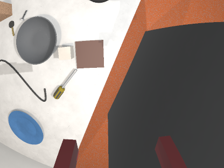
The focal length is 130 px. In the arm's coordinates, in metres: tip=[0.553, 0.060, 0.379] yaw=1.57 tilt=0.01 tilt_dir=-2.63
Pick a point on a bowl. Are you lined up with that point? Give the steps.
Bowl: at (36, 40)
Spot straight below the gripper: (109, 69)
Gap right in the picture ≈ -0.234 m
Gap up in the picture ≈ 0.107 m
Picture right, in the arm's axes = (cos(yaw), sin(yaw)) = (cos(1.57), sin(1.57)) = (0.001, 1.000)
Picture up, in the arm's axes = (-sin(yaw), cos(yaw)) = (-1.000, 0.001)
Move = gap right * picture right + gap up * picture up = -0.234 * (0.001, 1.000) + 0.107 * (-1.000, 0.001) = (-0.107, -0.234) m
Goal = tip + move = (0.553, 0.060) + (-0.107, -0.234) = (0.446, -0.174) m
Distance to move = sqrt((-0.107)^2 + (-0.234)^2) = 0.257 m
Lined up (within 0.02 m)? 0.257 >= 0.02, so no
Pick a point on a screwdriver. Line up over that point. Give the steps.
Screwdriver: at (62, 88)
Spot straight below the gripper: (109, 69)
Gap right in the picture ≈ -0.154 m
Gap up in the picture ≈ -0.055 m
Picture right, in the arm's axes = (cos(yaw), sin(yaw)) = (cos(1.57), sin(1.57)) = (0.001, 1.000)
Picture up, in the arm's axes = (-sin(yaw), cos(yaw)) = (-1.000, 0.001)
Move = gap right * picture right + gap up * picture up = -0.154 * (0.001, 1.000) + (-0.055) * (-1.000, 0.001) = (0.055, -0.154) m
Goal = tip + move = (0.553, 0.060) + (0.055, -0.154) = (0.608, -0.094) m
Distance to move = sqrt(0.055^2 + (-0.154)^2) = 0.164 m
Already lined up (within 0.02 m)? 0.164 >= 0.02, so no
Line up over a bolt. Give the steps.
Bolt: at (22, 19)
Spot straight below the gripper: (109, 69)
Gap right in the picture ≈ -0.282 m
Gap up in the picture ≈ 0.191 m
Picture right, in the arm's axes = (cos(yaw), sin(yaw)) = (cos(1.57), sin(1.57)) = (0.001, 1.000)
Picture up, in the arm's axes = (-sin(yaw), cos(yaw)) = (-1.000, 0.001)
Move = gap right * picture right + gap up * picture up = -0.282 * (0.001, 1.000) + 0.191 * (-1.000, 0.001) = (-0.191, -0.282) m
Goal = tip + move = (0.553, 0.060) + (-0.191, -0.282) = (0.362, -0.222) m
Distance to move = sqrt((-0.191)^2 + (-0.282)^2) = 0.341 m
Already lined up (within 0.02 m)? 0.341 >= 0.02, so no
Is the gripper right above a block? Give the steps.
Block: at (65, 52)
Spot straight below the gripper: (109, 69)
Gap right in the picture ≈ -0.122 m
Gap up in the picture ≈ 0.058 m
Picture right, in the arm's axes = (cos(yaw), sin(yaw)) = (cos(1.57), sin(1.57)) = (0.001, 1.000)
Picture up, in the arm's axes = (-sin(yaw), cos(yaw)) = (-1.000, 0.001)
Move = gap right * picture right + gap up * picture up = -0.122 * (0.001, 1.000) + 0.058 * (-1.000, 0.001) = (-0.058, -0.122) m
Goal = tip + move = (0.553, 0.060) + (-0.058, -0.122) = (0.495, -0.062) m
Distance to move = sqrt((-0.058)^2 + (-0.122)^2) = 0.135 m
Lined up (within 0.02 m)? 0.135 >= 0.02, so no
